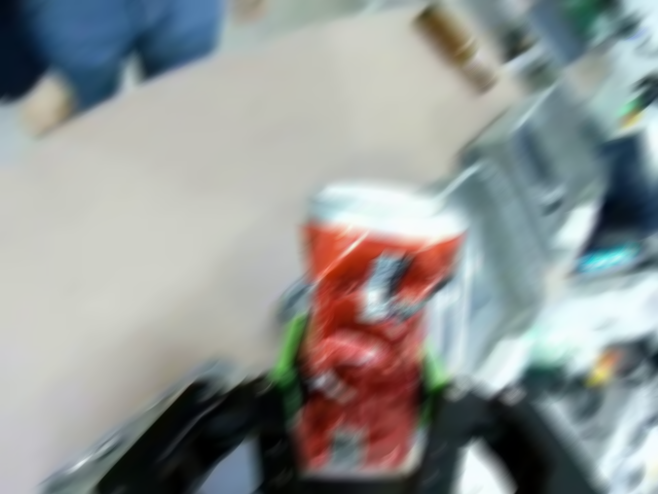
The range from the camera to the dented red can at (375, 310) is 12 centimetres.
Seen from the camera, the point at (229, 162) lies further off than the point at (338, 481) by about 28 centimetres.
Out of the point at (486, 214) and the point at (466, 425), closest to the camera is the point at (466, 425).
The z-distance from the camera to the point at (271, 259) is 37 centimetres.
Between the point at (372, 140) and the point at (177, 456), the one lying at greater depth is the point at (372, 140).
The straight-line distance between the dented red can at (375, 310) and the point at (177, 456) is 7 centimetres.
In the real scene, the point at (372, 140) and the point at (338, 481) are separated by 42 centimetres, point to point.
